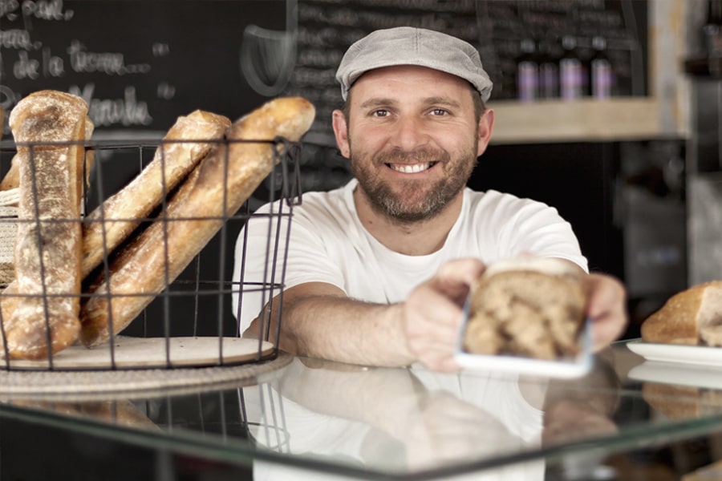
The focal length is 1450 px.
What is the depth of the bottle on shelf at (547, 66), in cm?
309.5
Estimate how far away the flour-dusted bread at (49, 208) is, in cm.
109.4
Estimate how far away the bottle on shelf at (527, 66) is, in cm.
307.2
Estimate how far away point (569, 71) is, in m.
3.118
